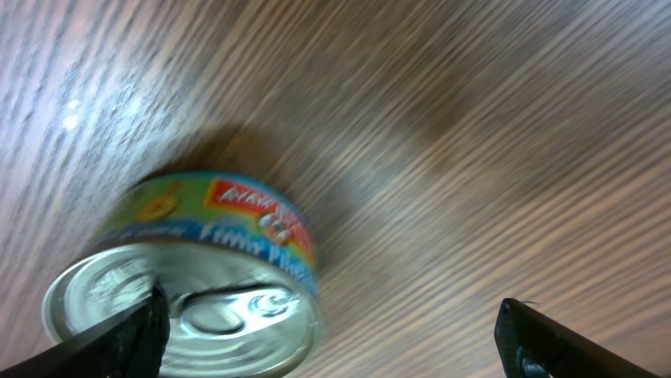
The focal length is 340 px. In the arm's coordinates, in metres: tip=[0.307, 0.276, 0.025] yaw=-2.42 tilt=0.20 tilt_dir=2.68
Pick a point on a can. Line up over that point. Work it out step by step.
Can: pixel (203, 231)
Going straight down, the gripper lands at: (325, 227)
Offset right in the picture ≈ -0.032 m
Offset up in the picture ≈ 0.024 m
Picture right, in the arm's axes = (cos(yaw), sin(yaw)) = (cos(-2.42), sin(-2.42)) = (-0.751, -0.661)
Picture up, in the arm's axes = (-sin(yaw), cos(yaw)) = (0.661, -0.751)
Move = offset right × picture right + offset up × picture up = -0.032 × (-0.751, -0.661) + 0.024 × (0.661, -0.751) = (0.040, 0.003) m
New position = tip + move = (0.307, 0.276) + (0.040, 0.003) = (0.347, 0.279) m
Distance to move = √(0.040² + 0.003²) = 0.040 m
Already lined up (within 0.02 m)? 0.040 ≥ 0.02, so no
